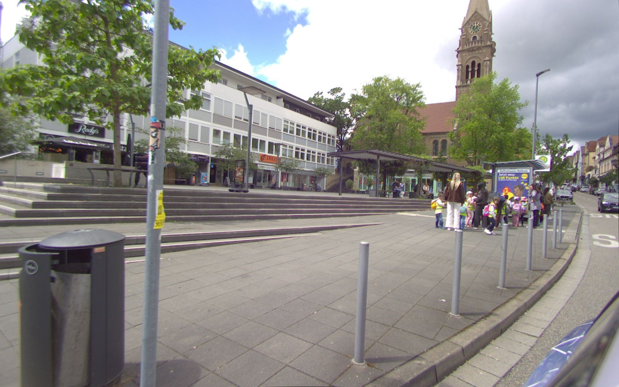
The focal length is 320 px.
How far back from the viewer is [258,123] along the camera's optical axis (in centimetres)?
4063

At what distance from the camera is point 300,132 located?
157ft

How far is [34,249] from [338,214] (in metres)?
9.14

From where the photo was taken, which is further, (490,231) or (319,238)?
(490,231)

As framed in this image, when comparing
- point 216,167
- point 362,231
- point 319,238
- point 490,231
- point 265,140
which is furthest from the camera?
point 265,140

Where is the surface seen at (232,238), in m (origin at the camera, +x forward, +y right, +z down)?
(7.05, -1.61, 1.03)

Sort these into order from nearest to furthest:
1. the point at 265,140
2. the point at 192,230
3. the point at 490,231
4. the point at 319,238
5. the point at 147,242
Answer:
the point at 147,242
the point at 192,230
the point at 319,238
the point at 490,231
the point at 265,140

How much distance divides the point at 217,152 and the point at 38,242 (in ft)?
103

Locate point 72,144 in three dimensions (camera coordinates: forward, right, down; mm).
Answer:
(20949, -15272, -2872)

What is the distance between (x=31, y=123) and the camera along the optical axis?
18713mm

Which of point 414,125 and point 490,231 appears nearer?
point 490,231

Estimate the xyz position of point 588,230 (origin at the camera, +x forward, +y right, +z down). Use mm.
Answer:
(13021, 11531, 1597)

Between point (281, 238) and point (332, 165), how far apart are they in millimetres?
48715

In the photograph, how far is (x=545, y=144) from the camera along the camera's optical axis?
23.1 meters

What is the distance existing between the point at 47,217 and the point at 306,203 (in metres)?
7.68

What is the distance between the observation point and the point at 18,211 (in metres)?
6.49

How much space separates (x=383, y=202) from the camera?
15973 millimetres

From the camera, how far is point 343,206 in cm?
1346

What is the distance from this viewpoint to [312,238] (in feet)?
25.8

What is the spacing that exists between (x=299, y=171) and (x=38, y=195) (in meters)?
41.1

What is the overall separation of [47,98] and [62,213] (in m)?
2.54

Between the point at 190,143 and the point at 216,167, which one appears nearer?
the point at 190,143

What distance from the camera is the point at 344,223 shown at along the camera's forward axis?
10132 millimetres
